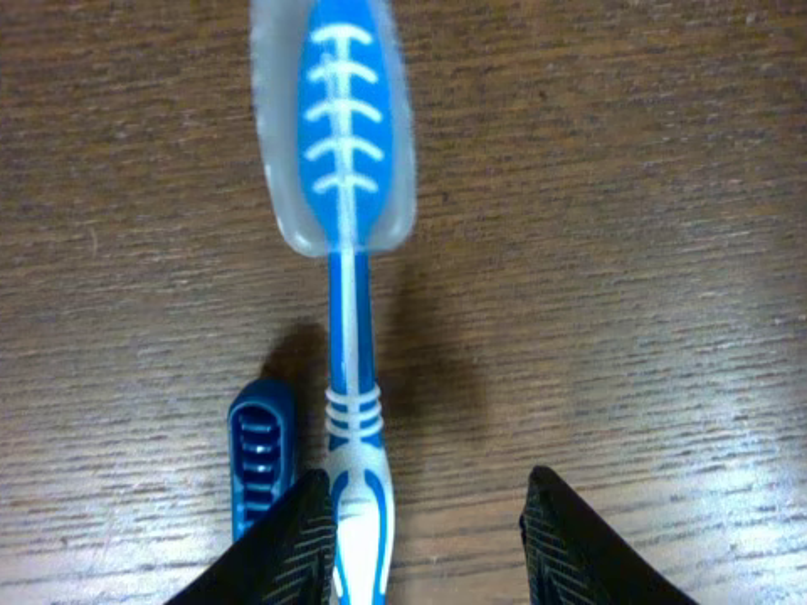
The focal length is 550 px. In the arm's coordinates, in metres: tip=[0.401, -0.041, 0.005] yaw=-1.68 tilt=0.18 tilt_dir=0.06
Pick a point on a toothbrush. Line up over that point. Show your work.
Toothbrush: pixel (343, 303)
Going straight down, the gripper lands at: (431, 453)
Error right in the picture ≈ -0.015 m
Error up in the picture ≈ 0.034 m
Picture right, in the arm's axes = (cos(yaw), sin(yaw)) = (cos(-1.68), sin(-1.68)) = (-0.109, -0.994)
Picture up, in the arm's axes = (-sin(yaw), cos(yaw)) = (0.994, -0.109)
Move = error right × picture right + error up × picture up = -0.015 × (-0.109, -0.994) + 0.034 × (0.994, -0.109) = (0.035, 0.011) m
Goal = tip + move = (0.401, -0.041) + (0.035, 0.011) = (0.436, -0.030) m
Length of the move = √(0.035² + 0.011²) = 0.037 m
Already lined up (within 0.02 m)? 0.037 ≥ 0.02, so no
